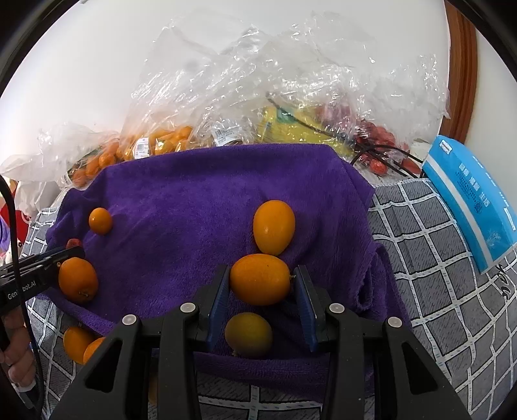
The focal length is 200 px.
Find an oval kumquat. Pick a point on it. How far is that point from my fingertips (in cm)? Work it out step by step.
Where the fingertips would meet: pixel (263, 275), depth ≈ 12.9 cm
Oval kumquat: pixel (259, 279), depth ≈ 10.5 cm
Ahead = object depth - fingertip depth = 10.5 - 12.9 = -2.4 cm
Right of the fingertips ≈ -0.3 cm
Down from the fingertips ≈ -0.4 cm
Distance = √(ahead² + right² + down²) = √((-2.4)² + (-0.3)² + (-0.4)²) = 2.5 cm
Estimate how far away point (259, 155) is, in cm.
20.6
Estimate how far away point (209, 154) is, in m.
0.213
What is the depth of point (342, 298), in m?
0.102
